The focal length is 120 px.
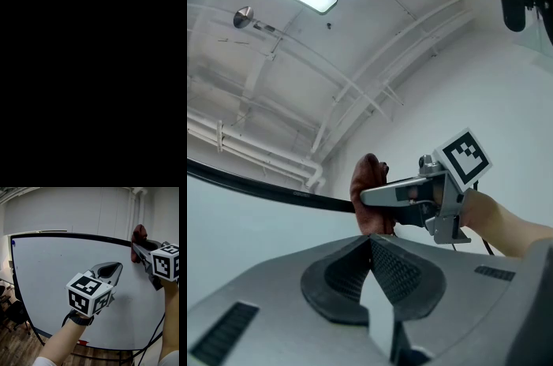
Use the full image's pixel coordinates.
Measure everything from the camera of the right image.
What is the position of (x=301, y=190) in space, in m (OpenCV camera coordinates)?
(-0.964, 0.114, 1.544)

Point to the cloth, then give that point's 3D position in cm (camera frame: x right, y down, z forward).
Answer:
(366, 173), at (-0.5, -1.4, 18.3)

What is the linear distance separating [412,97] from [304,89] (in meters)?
1.524

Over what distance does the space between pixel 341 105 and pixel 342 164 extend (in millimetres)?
944

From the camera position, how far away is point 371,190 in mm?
176

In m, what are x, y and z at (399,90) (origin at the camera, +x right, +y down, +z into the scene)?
(0.458, -1.389, 1.483)

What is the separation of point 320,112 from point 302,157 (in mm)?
851

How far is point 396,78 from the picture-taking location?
1431mm

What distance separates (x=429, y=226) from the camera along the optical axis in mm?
170

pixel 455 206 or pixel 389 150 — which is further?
pixel 389 150

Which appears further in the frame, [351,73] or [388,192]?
[351,73]

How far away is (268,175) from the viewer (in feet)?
4.364

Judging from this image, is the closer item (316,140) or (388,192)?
(388,192)

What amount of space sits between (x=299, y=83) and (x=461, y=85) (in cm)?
202.3

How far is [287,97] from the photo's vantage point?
4.265 feet

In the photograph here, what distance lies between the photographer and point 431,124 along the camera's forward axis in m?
1.019

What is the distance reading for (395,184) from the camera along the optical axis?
0.541 feet

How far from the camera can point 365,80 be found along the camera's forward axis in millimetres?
1390
